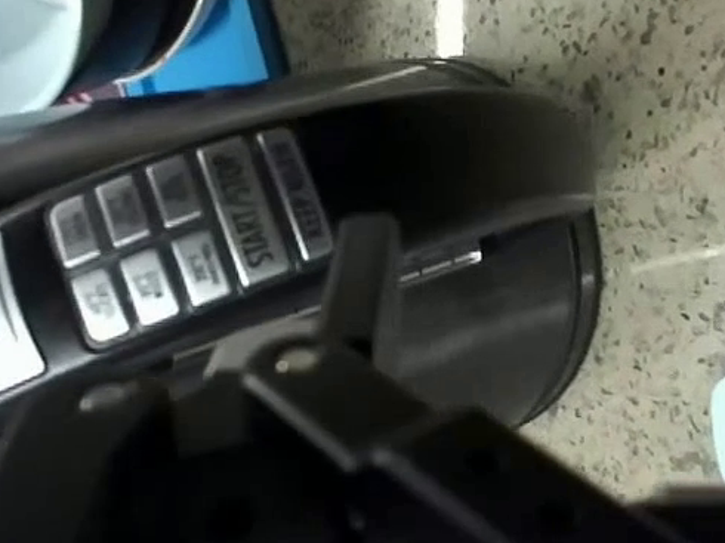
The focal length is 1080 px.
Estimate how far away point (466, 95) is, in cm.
26.0
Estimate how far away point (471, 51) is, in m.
0.42
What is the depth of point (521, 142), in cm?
26.9
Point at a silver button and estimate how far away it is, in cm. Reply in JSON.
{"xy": [102, 317], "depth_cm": 20.6}
